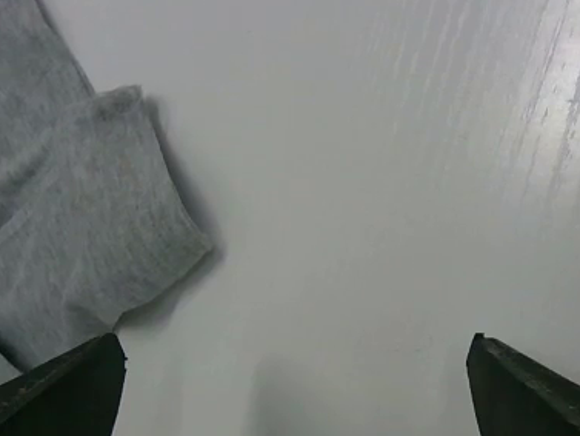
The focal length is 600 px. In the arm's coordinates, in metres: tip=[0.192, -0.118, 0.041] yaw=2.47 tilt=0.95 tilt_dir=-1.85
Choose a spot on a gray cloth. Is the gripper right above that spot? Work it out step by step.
Gray cloth: pixel (2, 207)
Going straight down, the gripper lands at: (356, 337)
Offset right in the picture ~ -0.153 m
Offset up in the picture ~ 0.047 m
Picture right, in the arm's axes = (cos(yaw), sin(yaw)) = (cos(2.47), sin(2.47)) = (-0.783, 0.622)
Picture up, in the arm's axes = (-sin(yaw), cos(yaw)) = (-0.622, -0.783)
Move = offset right * picture right + offset up * picture up = -0.153 * (-0.783, 0.622) + 0.047 * (-0.622, -0.783) = (0.091, -0.132) m
Target = tip + move = (0.192, -0.118) + (0.091, -0.132) = (0.283, -0.250) m
Distance to move = sqrt(0.091**2 + (-0.132)**2) = 0.160 m
Lined up (within 0.02 m)? 0.160 >= 0.02, so no
